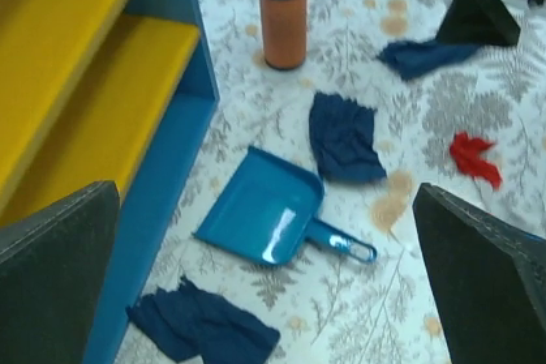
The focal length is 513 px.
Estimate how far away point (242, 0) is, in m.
0.74
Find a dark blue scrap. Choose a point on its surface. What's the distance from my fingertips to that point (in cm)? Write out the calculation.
Where the fingertips would meet: at (266, 196), depth ≈ 14.9 cm
Dark blue scrap: at (206, 329), depth ≈ 49.1 cm
Forward = object depth - fingertip depth = 49.1 - 14.9 = 34.2 cm
Right of the fingertips ≈ -6.1 cm
Down from the fingertips ≈ 17.0 cm
Straight-line distance = √(forward² + right² + down²) = √(34.2² + (-6.1)² + 17.0²) = 38.7 cm
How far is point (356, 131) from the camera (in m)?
0.60
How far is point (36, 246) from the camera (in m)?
0.10
